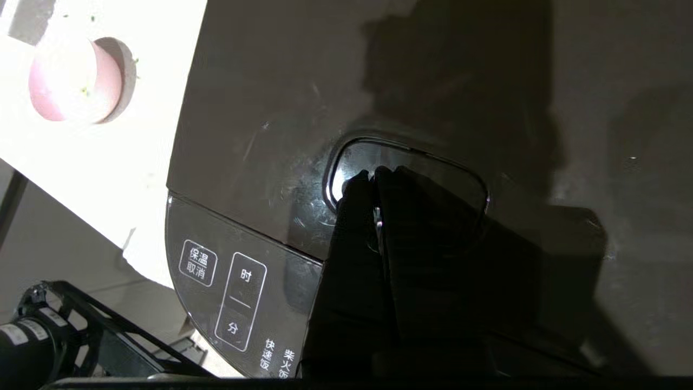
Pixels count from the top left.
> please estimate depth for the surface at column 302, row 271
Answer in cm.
Approx. 15.6 cm
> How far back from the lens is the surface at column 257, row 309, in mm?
Approx. 165 mm
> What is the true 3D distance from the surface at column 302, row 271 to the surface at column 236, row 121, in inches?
Approx. 3.1 in
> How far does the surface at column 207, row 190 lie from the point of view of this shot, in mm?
Approx. 176 mm
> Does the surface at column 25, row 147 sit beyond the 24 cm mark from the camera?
Yes
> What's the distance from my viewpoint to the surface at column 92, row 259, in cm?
Approx. 72.7 cm
